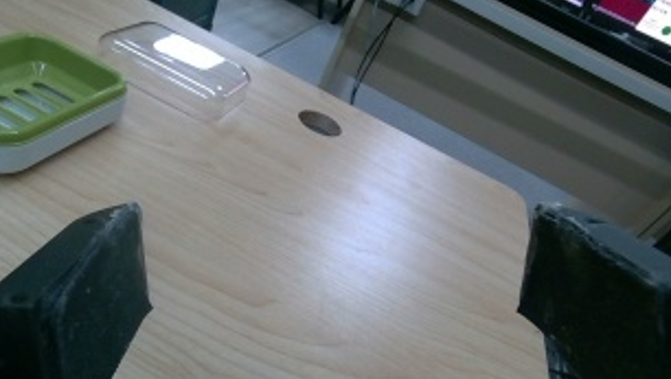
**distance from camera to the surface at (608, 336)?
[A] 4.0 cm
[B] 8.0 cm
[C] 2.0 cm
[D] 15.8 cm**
B

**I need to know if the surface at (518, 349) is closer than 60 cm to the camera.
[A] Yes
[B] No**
A

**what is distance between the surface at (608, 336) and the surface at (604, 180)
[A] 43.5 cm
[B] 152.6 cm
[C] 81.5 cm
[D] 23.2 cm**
B

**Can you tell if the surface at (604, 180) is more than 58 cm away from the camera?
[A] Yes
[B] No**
A

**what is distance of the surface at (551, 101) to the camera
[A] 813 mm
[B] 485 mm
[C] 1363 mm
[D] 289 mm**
C

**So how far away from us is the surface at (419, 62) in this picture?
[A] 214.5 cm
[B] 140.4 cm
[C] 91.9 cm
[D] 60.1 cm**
B

